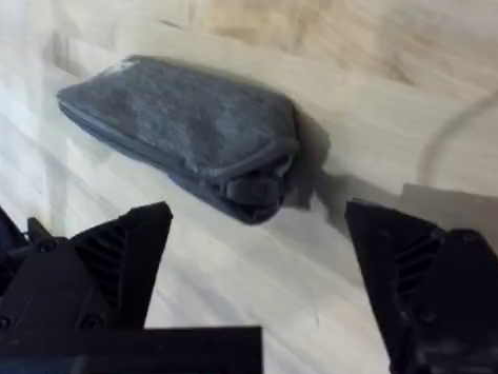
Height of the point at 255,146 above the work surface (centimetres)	5.2
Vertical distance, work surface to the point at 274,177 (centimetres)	4.2
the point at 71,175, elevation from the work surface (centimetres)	0.0
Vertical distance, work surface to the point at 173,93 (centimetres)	5.5
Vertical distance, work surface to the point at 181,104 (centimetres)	5.8
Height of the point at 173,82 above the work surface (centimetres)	4.8
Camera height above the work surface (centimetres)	22.9
